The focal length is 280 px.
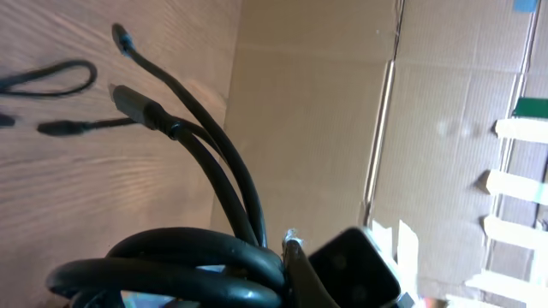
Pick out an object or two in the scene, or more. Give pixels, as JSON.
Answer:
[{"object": "cables", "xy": [172, 260]}]

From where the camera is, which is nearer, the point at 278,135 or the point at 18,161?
the point at 18,161

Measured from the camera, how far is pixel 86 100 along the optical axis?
358 mm

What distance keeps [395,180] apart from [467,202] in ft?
0.60

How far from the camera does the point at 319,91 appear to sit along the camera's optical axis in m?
0.77

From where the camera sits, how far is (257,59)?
805 mm

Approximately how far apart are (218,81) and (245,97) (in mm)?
99

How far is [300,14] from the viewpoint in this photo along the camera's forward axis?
2.552ft

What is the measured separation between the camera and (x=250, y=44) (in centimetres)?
80.9

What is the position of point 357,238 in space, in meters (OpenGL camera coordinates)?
(0.046, -0.047, -0.155)

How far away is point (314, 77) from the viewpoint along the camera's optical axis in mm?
771

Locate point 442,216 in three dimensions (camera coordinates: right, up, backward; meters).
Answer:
(0.436, -0.161, -0.719)

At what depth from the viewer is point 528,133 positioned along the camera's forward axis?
67.3 centimetres

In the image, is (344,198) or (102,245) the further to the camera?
(344,198)

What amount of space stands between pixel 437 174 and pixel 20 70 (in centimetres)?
82.1

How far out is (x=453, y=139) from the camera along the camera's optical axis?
0.71 meters

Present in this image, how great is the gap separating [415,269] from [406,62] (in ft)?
1.80

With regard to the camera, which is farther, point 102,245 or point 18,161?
point 102,245
